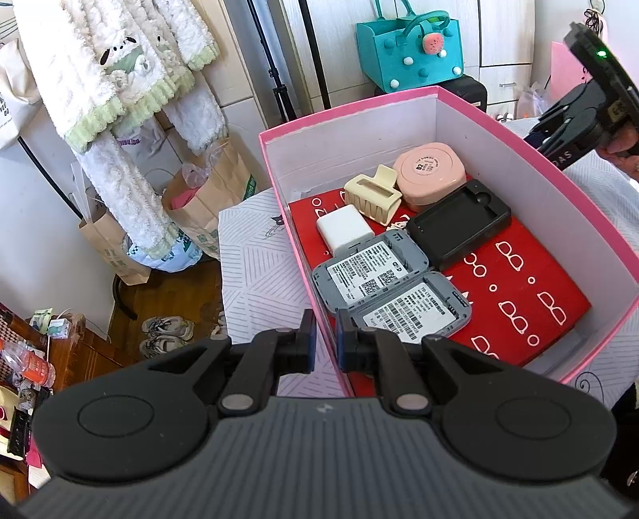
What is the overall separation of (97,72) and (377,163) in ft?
1.673

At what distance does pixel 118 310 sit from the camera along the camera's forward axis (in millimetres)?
1065

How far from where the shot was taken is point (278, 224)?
32.9 centimetres

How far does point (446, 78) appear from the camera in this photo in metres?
0.765

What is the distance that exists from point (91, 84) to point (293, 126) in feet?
1.366

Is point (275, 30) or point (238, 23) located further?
point (275, 30)

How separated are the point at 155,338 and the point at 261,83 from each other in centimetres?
105.6

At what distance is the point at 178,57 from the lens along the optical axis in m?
0.620

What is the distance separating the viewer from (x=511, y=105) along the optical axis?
1.089m

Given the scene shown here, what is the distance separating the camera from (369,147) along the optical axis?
311 mm

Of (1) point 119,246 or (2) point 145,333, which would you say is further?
(2) point 145,333

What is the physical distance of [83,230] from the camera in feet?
2.728

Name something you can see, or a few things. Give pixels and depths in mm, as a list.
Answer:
- black cradle (461, 228): 246 mm
- white charger (346, 231): 278 mm
- free red floor (519, 303): 198 mm
- pink case (429, 173): 285 mm

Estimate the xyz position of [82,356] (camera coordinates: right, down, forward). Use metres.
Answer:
(-0.567, 0.258, 0.495)

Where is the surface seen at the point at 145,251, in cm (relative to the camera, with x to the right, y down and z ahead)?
(-43.6, 1.0, 63.8)

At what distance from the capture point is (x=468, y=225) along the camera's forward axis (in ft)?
0.800

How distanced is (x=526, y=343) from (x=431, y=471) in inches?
7.71

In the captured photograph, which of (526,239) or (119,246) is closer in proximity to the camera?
(526,239)
